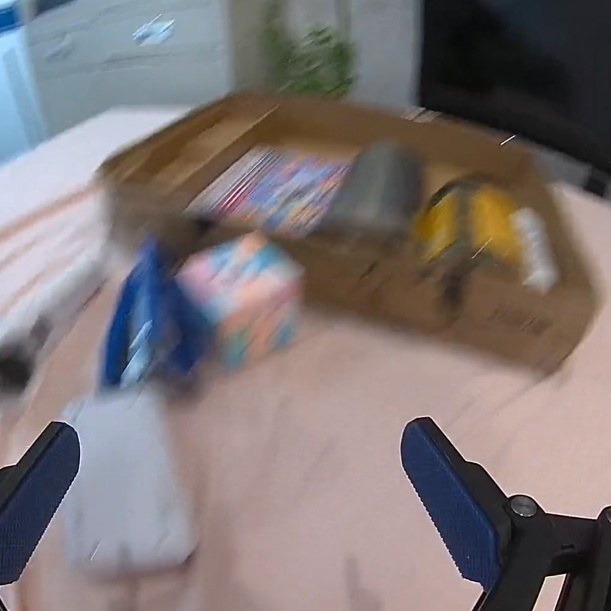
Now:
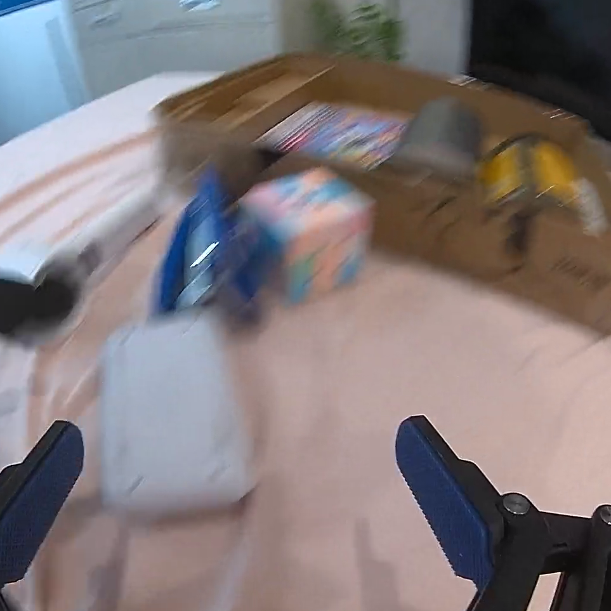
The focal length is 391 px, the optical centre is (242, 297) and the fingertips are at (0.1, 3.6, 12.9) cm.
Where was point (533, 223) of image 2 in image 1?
[467, 281]
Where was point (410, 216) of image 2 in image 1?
[339, 281]
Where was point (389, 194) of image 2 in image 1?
[318, 261]
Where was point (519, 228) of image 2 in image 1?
[453, 285]
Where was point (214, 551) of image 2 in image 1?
[162, 606]
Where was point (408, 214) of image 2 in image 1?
[337, 279]
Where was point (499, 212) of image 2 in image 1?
[430, 273]
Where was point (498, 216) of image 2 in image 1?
[430, 276]
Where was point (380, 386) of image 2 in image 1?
[315, 446]
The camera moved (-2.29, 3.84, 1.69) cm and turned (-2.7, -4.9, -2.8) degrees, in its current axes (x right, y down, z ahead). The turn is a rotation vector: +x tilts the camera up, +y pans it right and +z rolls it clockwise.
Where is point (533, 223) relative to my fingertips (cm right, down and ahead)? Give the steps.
Same point in image 1: (467, 281)
Lens distortion: too large to triangulate
Estimated depth ≈ 22.4 cm
Right of the camera ≈ 21.3 cm
Down from the camera ≈ -5.5 cm
Offset = (right, down, depth) − fingertips = (21.3, -5.5, 22.4) − (0.1, 3.6, 12.9) = (21.2, -9.1, 9.5) cm
Between the fingers? no
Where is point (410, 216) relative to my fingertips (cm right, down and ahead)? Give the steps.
Same point in image 1: (339, 281)
Lens distortion: too large to triangulate
Estimated depth ≈ 28.7 cm
Right of the camera ≈ 13.4 cm
Down from the camera ≈ -6.5 cm
Offset = (right, down, depth) − fingertips = (13.4, -6.5, 28.7) − (0.1, 3.6, 12.9) = (13.3, -10.1, 15.8) cm
Between the fingers? no
